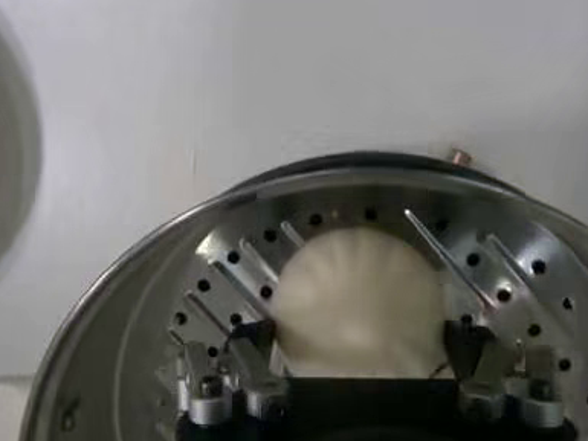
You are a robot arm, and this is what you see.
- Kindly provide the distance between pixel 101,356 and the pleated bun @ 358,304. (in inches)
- 5.1 inches
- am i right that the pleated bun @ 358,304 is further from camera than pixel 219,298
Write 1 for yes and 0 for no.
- 0
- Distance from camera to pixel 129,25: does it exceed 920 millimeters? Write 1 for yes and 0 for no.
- 0
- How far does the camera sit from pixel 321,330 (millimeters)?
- 228 millimeters
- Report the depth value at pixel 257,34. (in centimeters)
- 39.0 centimeters
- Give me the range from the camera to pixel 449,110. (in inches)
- 15.0 inches
